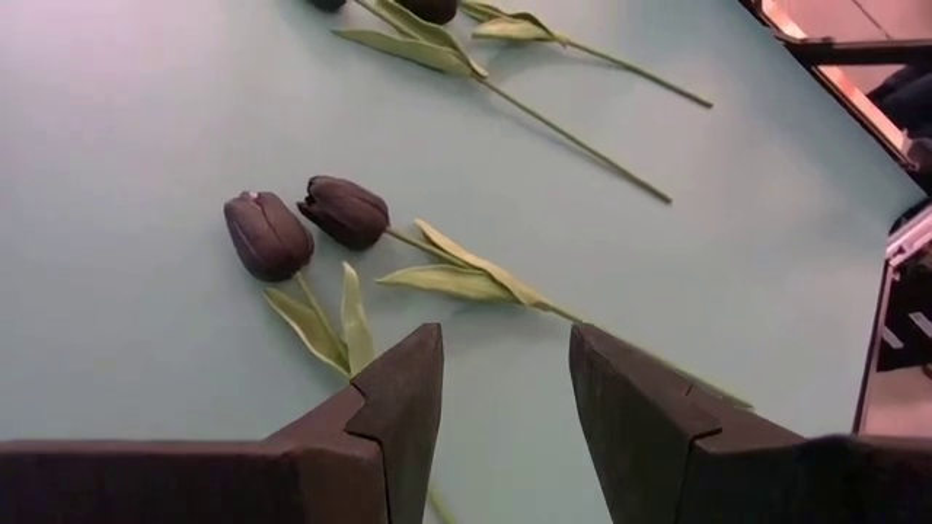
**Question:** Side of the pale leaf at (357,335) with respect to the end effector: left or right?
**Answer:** It's left for the pale leaf at (357,335).

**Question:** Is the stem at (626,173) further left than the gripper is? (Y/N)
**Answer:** N

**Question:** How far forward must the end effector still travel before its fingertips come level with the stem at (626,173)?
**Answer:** Approx. 0.285 m.

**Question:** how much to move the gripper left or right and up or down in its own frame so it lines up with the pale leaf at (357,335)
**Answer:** It's 0.063 m left and 0.051 m down.

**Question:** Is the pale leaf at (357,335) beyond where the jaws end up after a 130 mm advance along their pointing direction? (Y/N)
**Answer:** N

